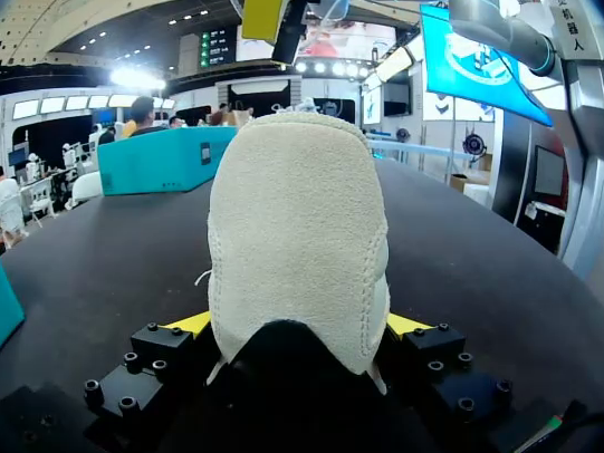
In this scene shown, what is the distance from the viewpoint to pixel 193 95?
541.9 centimetres

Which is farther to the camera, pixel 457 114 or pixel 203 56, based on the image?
pixel 203 56

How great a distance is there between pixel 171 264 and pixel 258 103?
628.2 cm

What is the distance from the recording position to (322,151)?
6.5cm

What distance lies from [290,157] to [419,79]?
578.0cm

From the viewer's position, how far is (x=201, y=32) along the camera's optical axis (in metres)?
4.418

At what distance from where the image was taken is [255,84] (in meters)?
5.324

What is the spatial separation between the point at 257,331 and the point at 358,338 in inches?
1.16

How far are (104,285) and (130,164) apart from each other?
404 mm

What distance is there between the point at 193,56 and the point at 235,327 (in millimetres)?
7329

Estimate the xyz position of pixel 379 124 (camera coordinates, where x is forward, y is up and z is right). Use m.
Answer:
(5.364, 2.579, 1.956)

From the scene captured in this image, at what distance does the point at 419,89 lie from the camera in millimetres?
4141

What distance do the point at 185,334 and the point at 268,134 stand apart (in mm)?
73

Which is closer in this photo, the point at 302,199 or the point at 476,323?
the point at 302,199

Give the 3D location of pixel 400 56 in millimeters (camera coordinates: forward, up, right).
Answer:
(4171, 4030, 2349)

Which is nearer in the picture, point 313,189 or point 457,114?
point 313,189

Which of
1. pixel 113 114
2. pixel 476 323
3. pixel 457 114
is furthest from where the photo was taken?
pixel 113 114

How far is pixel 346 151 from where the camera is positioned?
0.217 ft

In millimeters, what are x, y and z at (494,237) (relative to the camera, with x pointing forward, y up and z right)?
(268, -17, 288)

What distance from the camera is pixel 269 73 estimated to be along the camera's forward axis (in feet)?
17.451

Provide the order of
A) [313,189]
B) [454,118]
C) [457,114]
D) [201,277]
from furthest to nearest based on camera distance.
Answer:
[457,114] > [454,118] > [201,277] > [313,189]

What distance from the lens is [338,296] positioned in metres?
0.063

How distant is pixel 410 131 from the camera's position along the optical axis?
4715 millimetres
